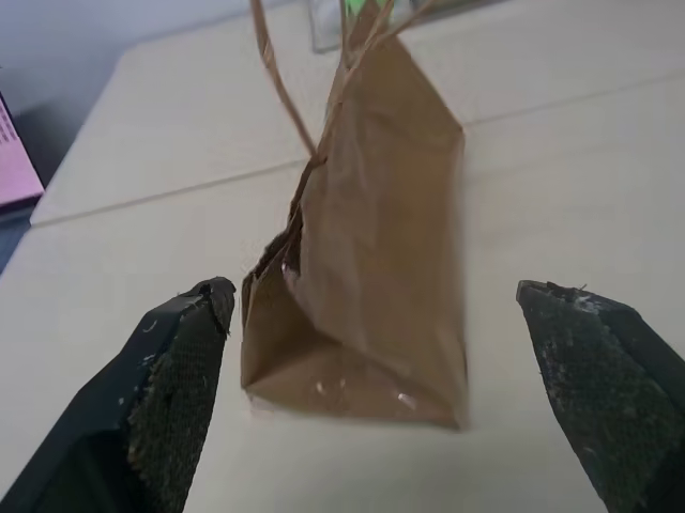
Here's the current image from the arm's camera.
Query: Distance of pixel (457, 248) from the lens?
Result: 27.5 cm
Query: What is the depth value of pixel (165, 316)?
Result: 7.6 cm
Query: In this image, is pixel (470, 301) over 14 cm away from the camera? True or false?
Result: True
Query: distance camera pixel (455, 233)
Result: 28.3 cm
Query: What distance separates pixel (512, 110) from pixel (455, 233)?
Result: 14.1 cm
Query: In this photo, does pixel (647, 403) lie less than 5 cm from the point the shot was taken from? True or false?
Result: False
